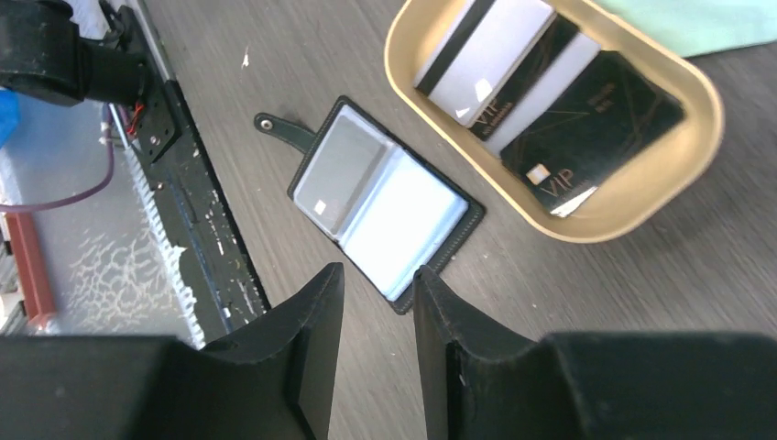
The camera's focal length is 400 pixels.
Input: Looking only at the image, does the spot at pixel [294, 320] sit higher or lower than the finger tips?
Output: lower
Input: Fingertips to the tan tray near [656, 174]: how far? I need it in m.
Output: 0.170 meters
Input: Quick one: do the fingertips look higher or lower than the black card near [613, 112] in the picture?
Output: lower
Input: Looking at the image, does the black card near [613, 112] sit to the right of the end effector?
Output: yes
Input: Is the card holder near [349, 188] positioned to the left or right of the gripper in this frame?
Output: left
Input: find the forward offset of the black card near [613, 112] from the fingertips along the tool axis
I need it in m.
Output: 0.107 meters
